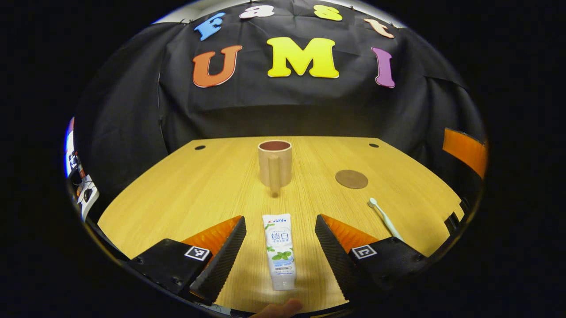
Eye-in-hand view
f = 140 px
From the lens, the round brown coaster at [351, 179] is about 0.334 m away.
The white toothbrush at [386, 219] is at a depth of 0.185 m.
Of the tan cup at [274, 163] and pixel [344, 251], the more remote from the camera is the tan cup at [274, 163].
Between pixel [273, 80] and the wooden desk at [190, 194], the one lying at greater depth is pixel [273, 80].
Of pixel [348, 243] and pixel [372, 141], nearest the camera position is pixel [348, 243].
